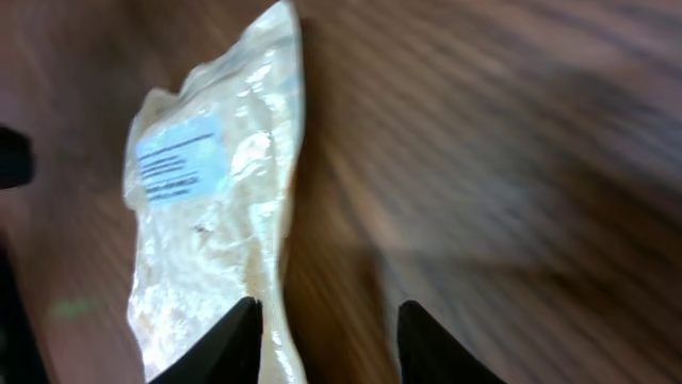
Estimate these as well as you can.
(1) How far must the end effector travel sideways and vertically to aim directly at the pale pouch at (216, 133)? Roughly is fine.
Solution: Left: 5 centimeters, then up: 3 centimeters
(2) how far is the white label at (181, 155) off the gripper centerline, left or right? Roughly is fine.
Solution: Left: 7 centimeters
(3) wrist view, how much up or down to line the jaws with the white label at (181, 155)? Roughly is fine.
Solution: Up: 2 centimeters
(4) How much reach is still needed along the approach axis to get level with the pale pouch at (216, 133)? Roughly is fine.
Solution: 7 centimeters
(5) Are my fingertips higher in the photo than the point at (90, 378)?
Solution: Yes
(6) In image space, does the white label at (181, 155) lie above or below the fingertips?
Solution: Above
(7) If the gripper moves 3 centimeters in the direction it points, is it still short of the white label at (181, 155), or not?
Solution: Yes
